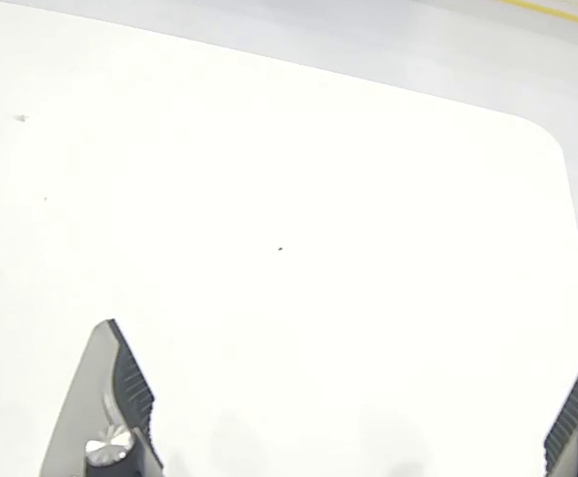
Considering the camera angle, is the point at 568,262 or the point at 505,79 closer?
the point at 568,262

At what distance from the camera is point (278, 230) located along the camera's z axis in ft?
1.140

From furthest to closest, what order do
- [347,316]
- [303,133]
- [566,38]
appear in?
[566,38]
[303,133]
[347,316]

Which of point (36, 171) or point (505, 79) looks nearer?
point (36, 171)

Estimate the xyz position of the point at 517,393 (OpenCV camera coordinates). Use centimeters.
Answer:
(14.3, 9.5, 26.3)

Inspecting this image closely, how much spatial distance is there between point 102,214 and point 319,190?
163mm

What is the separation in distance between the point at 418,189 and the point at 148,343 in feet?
0.805

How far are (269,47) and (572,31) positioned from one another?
1658 millimetres

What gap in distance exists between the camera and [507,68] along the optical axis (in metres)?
2.100

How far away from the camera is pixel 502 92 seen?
1948 millimetres

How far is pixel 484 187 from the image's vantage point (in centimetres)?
39.7

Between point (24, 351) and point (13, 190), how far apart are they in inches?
5.63

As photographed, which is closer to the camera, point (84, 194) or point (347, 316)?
point (347, 316)

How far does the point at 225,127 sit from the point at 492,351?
29.0 centimetres

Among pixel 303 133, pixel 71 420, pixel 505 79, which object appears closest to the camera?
pixel 71 420

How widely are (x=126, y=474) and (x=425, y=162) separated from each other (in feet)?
1.265

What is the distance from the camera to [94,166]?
0.384m

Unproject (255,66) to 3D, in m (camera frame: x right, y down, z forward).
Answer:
(-0.028, -0.174, 0.503)

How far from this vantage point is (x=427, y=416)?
0.822ft

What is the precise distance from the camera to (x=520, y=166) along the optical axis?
42.2 cm

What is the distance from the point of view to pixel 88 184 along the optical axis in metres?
0.370

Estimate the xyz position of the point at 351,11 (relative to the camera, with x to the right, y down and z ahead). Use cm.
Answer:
(33.1, -110.1, 237.2)

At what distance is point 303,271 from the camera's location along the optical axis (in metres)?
0.321
